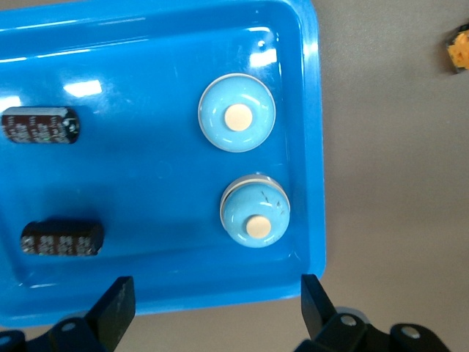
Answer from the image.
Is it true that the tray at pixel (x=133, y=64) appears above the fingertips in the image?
Yes
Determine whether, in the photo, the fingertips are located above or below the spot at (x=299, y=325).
Above
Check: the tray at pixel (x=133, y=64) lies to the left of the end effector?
Yes
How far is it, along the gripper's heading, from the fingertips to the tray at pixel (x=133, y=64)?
3.3 inches
